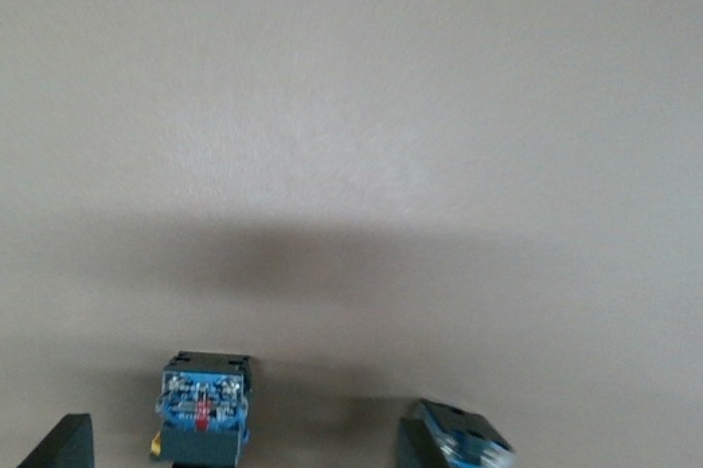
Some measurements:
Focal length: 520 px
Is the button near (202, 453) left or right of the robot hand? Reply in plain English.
With respect to the fingers, the button near (202, 453) is located on the left.

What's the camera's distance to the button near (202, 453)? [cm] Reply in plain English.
The depth of the button near (202, 453) is 20.9 cm.

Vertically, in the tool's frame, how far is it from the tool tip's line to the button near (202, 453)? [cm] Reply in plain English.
Relative to where the jaws point in the wrist view, the button near (202, 453) is 3.1 cm down.

